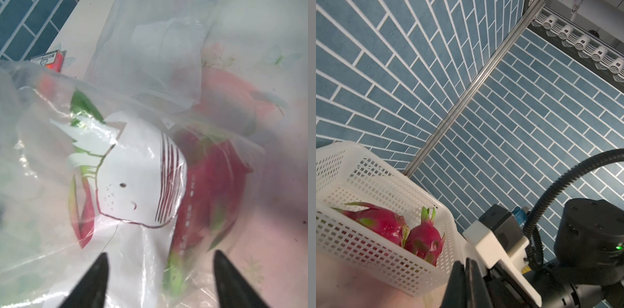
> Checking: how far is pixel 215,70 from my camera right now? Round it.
28 centimeters
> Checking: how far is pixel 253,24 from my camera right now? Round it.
29 centimeters
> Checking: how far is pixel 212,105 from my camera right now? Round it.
27 centimeters
